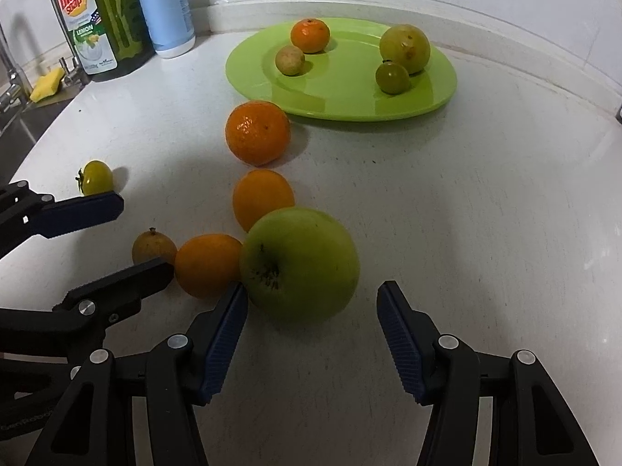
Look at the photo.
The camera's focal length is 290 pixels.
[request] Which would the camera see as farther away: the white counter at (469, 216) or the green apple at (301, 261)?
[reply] The white counter is further away.
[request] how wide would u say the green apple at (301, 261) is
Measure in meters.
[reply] Best guess: 0.047 m.
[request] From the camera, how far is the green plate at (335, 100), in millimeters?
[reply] Somewhere near 211 mm.
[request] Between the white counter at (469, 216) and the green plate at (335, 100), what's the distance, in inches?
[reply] 5.2 in or so.
